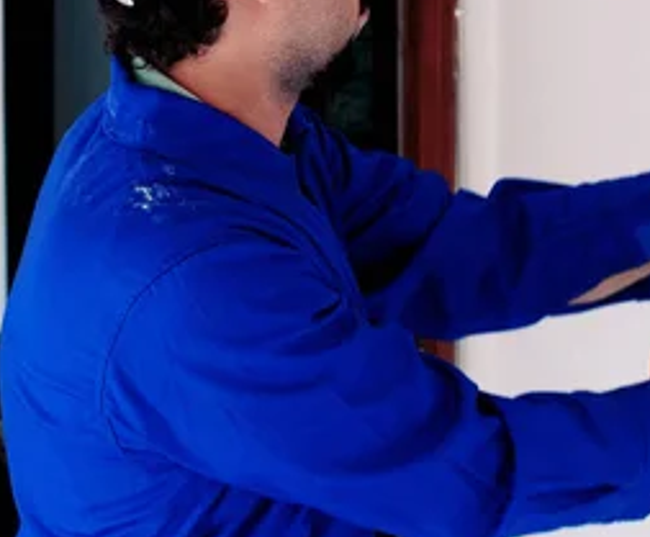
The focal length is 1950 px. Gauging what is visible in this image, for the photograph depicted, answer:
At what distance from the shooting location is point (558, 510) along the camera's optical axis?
1540 millimetres

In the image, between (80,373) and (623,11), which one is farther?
(623,11)

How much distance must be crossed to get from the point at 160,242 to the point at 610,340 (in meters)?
1.26

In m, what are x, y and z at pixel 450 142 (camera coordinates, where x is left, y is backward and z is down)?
(-0.22, -3.34, -0.22)

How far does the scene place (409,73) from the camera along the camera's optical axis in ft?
11.2

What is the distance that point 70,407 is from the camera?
68.7 inches

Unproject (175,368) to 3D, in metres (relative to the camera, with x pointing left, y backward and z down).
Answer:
(0.12, -1.58, 0.08)

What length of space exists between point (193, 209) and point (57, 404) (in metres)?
0.25

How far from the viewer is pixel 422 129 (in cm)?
336

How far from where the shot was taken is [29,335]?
1773 millimetres

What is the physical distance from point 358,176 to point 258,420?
0.62 m

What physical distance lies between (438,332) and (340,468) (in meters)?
0.59

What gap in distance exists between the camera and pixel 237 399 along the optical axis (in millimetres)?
1545

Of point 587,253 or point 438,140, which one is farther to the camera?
point 438,140

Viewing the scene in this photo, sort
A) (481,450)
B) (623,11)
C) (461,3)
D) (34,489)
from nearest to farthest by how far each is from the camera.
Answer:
(481,450), (34,489), (623,11), (461,3)

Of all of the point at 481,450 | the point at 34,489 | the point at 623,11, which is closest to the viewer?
the point at 481,450

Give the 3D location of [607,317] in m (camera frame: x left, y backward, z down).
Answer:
(-0.40, -2.74, 0.07)

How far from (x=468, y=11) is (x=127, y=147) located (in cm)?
165

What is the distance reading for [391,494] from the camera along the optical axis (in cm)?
153

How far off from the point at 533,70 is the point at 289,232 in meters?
1.46

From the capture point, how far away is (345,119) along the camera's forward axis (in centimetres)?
449

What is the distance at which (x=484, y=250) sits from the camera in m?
2.05
